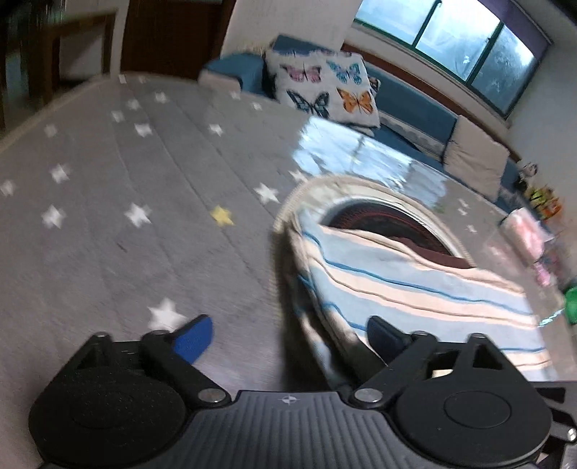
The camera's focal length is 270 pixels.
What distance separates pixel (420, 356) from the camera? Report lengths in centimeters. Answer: 7.7
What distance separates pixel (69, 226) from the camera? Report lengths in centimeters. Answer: 16.8
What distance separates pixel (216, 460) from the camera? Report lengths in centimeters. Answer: 3.8
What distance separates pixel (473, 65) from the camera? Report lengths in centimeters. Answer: 167.0
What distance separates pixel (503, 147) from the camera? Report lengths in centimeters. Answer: 144.2
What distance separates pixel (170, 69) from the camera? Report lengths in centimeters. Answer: 160.4
